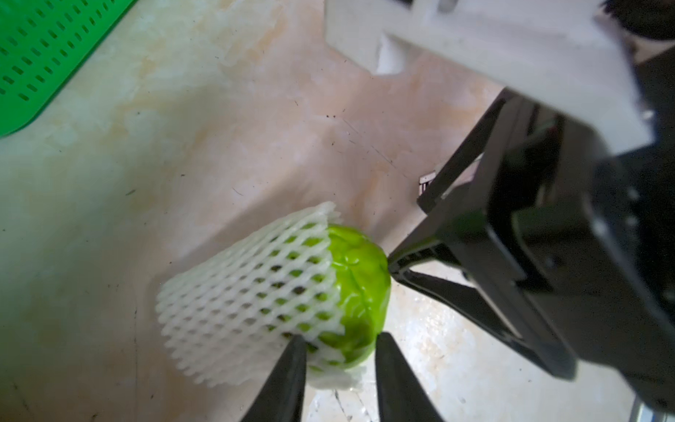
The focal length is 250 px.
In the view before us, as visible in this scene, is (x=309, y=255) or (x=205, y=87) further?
(x=205, y=87)

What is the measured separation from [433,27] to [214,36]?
21.5 cm

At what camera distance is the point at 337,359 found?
10.6 centimetres

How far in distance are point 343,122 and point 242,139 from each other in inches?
3.14

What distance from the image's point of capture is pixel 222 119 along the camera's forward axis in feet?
0.621

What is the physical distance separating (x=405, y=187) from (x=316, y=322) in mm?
122

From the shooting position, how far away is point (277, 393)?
6.6 cm

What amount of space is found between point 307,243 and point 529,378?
18.0cm

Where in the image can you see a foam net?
[250, 290]

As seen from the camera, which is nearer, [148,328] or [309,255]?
[309,255]

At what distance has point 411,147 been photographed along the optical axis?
0.656 ft

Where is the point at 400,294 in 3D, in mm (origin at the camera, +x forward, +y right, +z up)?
(173, 44, -55)

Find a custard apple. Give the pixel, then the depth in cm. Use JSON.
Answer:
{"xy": [358, 280], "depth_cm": 11.1}

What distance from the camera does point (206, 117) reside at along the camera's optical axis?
0.188 metres

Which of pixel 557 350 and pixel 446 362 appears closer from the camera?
pixel 557 350

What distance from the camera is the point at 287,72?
0.671ft

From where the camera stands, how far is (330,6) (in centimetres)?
7.6

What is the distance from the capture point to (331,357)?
106 mm

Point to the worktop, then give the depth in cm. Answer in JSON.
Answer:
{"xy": [213, 143], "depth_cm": 18.4}

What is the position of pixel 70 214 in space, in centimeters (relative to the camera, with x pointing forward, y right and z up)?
(16.4, -17.6, -0.2)
